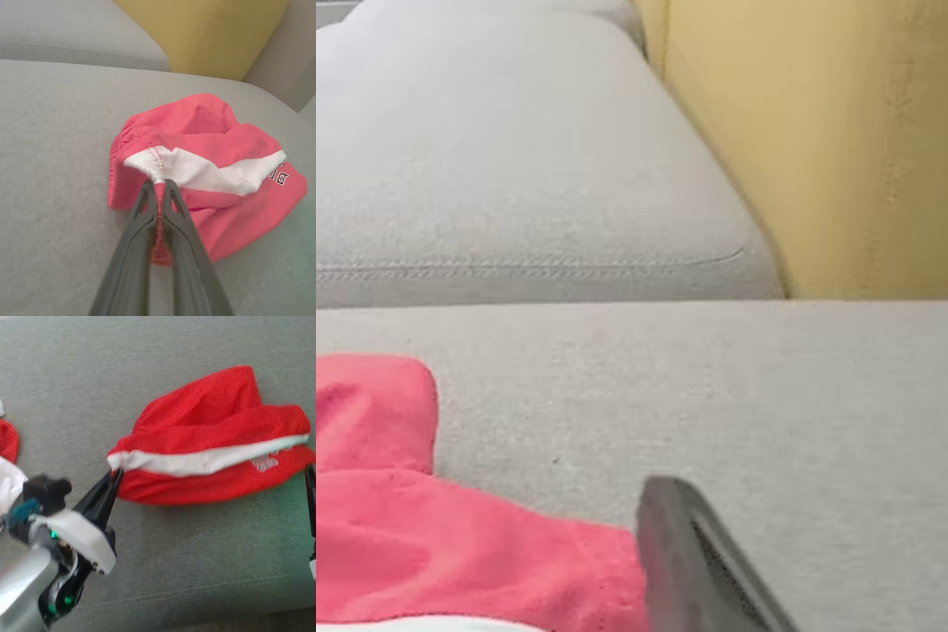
Quick one: how much further out is point [532, 18] than point [537, 327]? Give it in inches. A rough figure will do. 38 inches
Say whether point [477, 127] is located less than 70 inches from the camera that shot this. Yes
Less than 11 inches between the lens and point [833, 232]? No
I need the actual distance from point [833, 232] to point [399, 385], not the on-screen one. Give it in inches. A rough figure will do. 17 inches
Find the real distance, not the image one, between point [594, 12] and point [746, 410]. Give it in inches. A rough figure will do. 53 inches
how far point [537, 327] from point [532, 18]
Give it in inches. A rough figure will do. 42 inches
